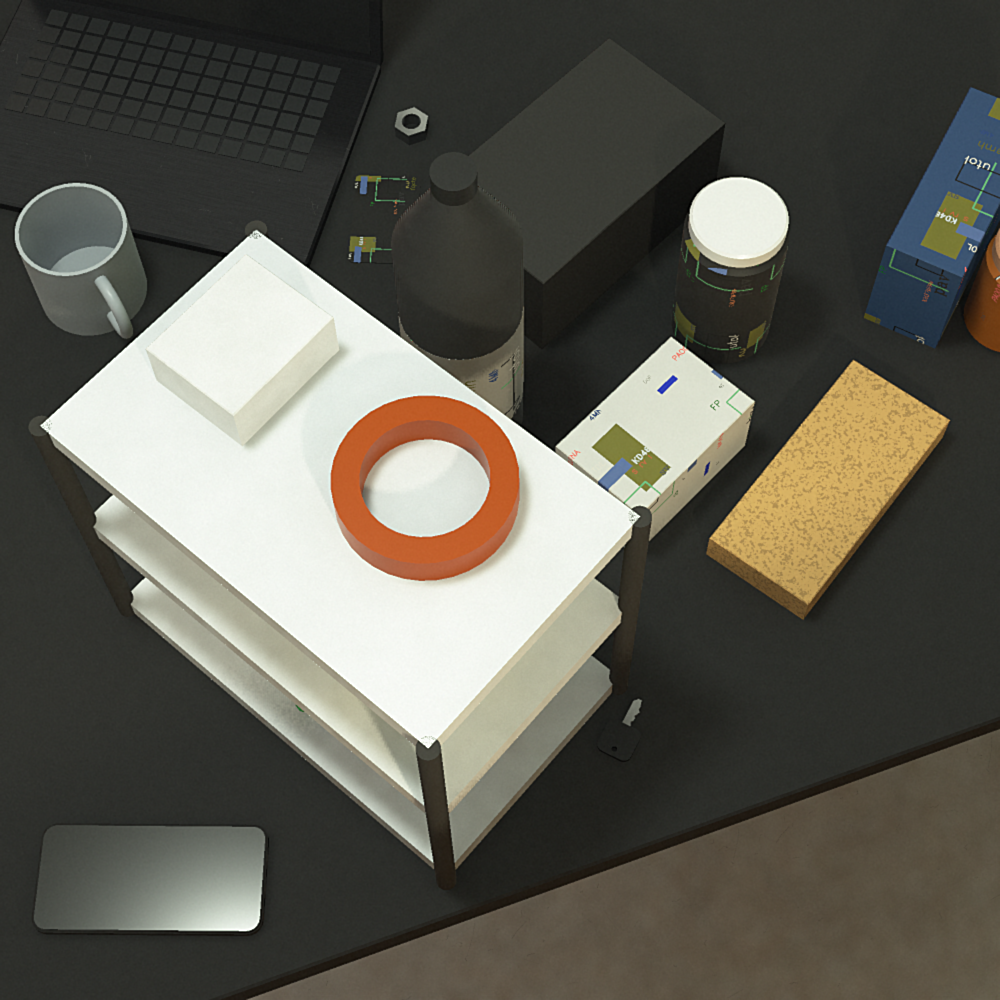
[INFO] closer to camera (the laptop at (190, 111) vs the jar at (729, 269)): The jar.
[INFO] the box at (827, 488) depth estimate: 4.5 feet.
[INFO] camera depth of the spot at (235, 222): 4.9 feet.
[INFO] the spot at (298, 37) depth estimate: 5.2 feet.
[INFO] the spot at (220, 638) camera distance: 4.0 feet.
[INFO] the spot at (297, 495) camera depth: 3.6 feet.
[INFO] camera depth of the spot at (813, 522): 4.5 feet.
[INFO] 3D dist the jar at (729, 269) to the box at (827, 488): 0.6 feet.
